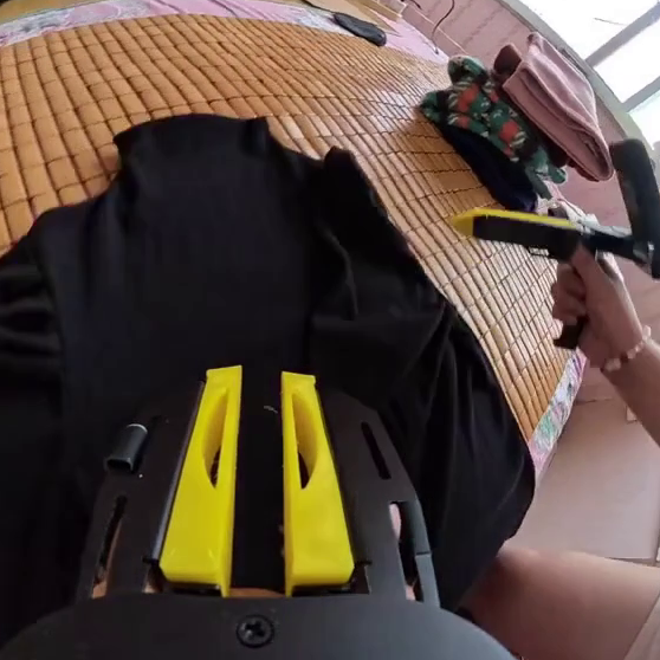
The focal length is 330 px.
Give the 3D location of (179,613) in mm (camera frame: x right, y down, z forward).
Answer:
(-23, 47, 38)

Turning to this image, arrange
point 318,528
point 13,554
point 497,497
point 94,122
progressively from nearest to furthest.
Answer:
point 318,528 → point 13,554 → point 94,122 → point 497,497

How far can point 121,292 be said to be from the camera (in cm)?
20.1

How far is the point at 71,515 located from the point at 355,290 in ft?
0.918

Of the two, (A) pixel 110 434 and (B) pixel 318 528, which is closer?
(B) pixel 318 528

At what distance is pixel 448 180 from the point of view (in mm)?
524

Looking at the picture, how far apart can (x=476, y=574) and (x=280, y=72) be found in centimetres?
71.4

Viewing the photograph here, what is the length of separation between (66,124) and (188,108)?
133 millimetres

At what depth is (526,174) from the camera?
0.582 metres

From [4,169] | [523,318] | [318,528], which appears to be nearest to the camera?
[318,528]

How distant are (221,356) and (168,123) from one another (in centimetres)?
22.7

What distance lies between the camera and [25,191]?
0.618 ft

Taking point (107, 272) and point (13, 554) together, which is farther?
point (107, 272)

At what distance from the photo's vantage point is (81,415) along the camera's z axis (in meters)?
0.159

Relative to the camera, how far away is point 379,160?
438 millimetres

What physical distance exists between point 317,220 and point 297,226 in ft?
0.082

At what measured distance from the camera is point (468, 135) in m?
0.576

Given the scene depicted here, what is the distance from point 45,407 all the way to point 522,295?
2.066ft

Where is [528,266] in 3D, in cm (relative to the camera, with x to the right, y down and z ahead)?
(37.5, -12.4, 57.5)

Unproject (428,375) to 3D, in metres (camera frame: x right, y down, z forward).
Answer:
(0.096, 0.042, 0.316)

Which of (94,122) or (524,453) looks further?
(524,453)

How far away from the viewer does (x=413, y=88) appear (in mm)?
639

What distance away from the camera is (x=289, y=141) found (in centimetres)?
36.0
